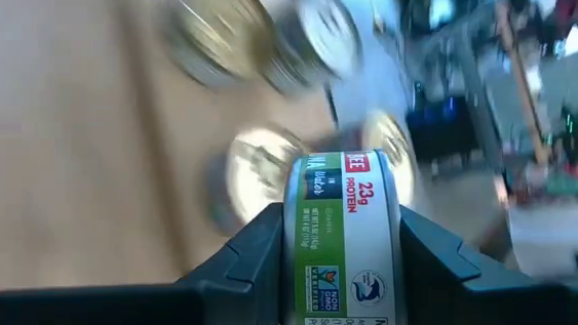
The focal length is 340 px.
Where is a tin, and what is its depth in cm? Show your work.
Pixel: (343, 271)
Edges: (283, 247), (399, 247)
Apparent size = 399 - 283 = 116 px
Physical size ≈ 2.9 cm
Depth = focal length * physical size / apparent size = 340 * 2.9 / 116 = 8.5 cm
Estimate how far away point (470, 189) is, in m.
3.20
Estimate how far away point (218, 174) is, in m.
0.23
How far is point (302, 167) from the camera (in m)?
0.10
